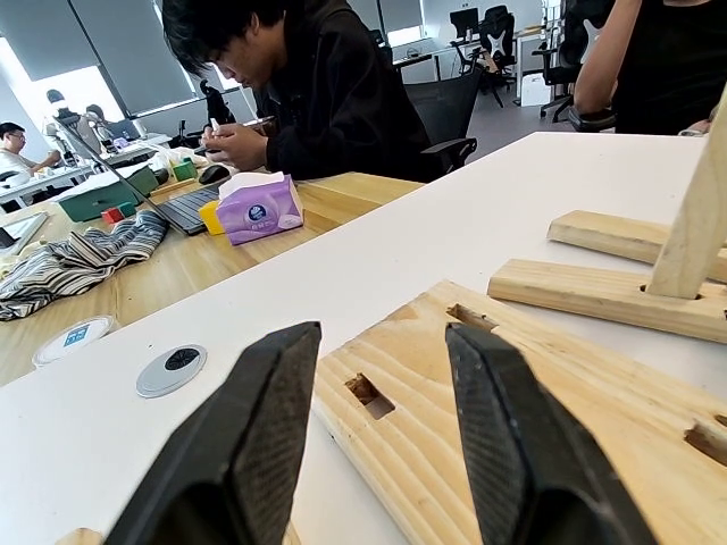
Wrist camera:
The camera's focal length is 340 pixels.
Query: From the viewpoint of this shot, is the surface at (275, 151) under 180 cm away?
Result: yes
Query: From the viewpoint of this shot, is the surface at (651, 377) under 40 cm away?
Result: yes
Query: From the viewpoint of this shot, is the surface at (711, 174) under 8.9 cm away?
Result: no
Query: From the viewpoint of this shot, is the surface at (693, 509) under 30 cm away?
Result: yes
